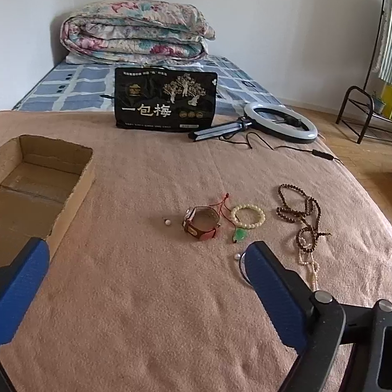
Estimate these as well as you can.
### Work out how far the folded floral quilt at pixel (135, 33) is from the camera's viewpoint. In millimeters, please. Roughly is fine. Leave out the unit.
1005

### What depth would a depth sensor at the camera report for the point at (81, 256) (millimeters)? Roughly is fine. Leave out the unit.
316

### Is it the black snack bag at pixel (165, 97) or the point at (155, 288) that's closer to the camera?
point at (155, 288)

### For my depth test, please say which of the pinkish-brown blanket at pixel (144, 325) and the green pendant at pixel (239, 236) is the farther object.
green pendant

